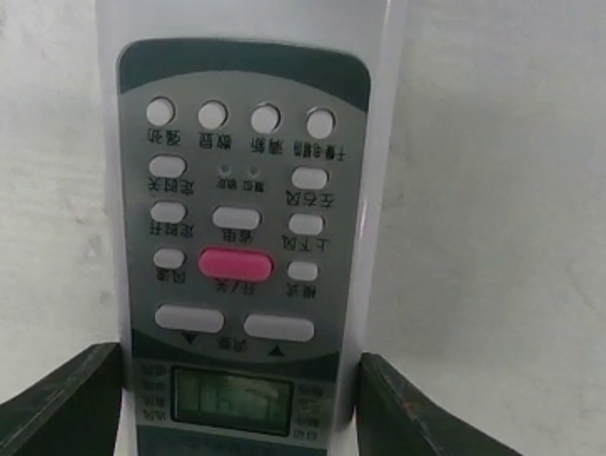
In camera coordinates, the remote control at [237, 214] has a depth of 124 mm.
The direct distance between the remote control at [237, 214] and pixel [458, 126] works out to 49 mm.
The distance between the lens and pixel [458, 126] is 138 mm.
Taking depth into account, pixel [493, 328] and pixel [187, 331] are 72 mm apart.
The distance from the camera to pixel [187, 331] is 132 mm.
